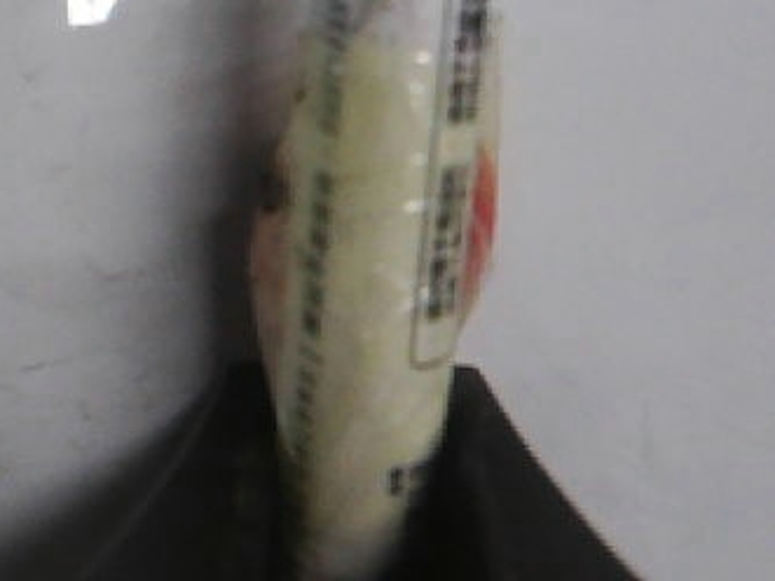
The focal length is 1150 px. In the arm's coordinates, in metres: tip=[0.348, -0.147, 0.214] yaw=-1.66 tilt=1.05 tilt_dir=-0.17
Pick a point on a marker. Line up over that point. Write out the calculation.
Marker: pixel (389, 76)
Spot straight below the gripper: (351, 450)
Error right in the picture ≈ -0.008 m (measured in the arm's xy plane; from this camera angle, the point appears right of the landing spot)
Error up in the picture ≈ 0.005 m
Picture right, in the arm's axes = (cos(yaw), sin(yaw)) = (cos(-1.66), sin(-1.66)) = (-0.089, -0.996)
Picture up, in the arm's axes = (-sin(yaw), cos(yaw)) = (0.996, -0.089)
Move = error right × picture right + error up × picture up = -0.008 × (-0.089, -0.996) + 0.005 × (0.996, -0.089) = (0.006, 0.008) m
Target = tip + move = (0.348, -0.147) + (0.006, 0.008) = (0.354, -0.139) m
Length of the move = √(0.006² + 0.008²) = 0.010 m
Lined up to begin with (within 0.02 m)? 0.010 < 0.02, so yes
